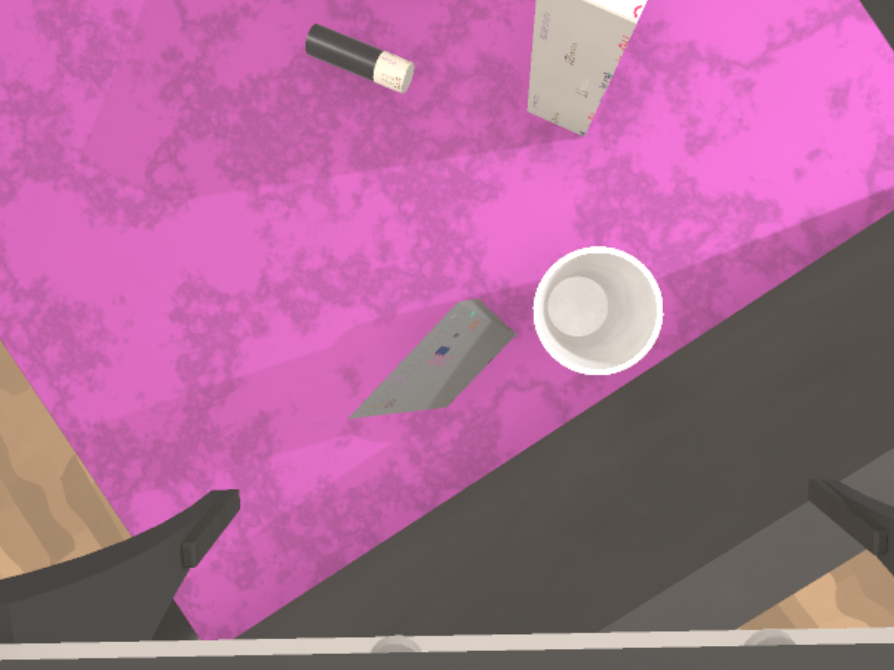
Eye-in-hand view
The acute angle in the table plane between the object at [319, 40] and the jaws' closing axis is 24°.
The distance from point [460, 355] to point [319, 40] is 232 mm.
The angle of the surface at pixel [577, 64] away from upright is 0°.
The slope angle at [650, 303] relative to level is 83°.
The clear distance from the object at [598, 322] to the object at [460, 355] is 22 mm.
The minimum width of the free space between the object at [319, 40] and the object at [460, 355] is 146 mm.
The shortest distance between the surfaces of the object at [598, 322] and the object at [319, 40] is 160 mm.
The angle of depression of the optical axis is 83°.
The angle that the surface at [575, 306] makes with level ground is 0°.
